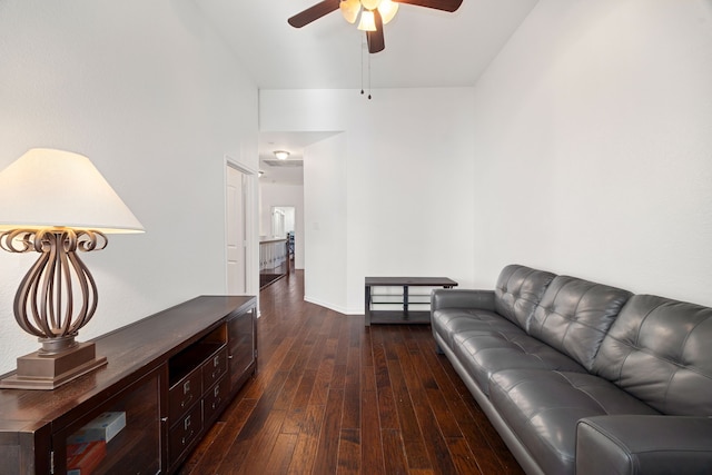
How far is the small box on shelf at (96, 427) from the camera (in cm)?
113.3
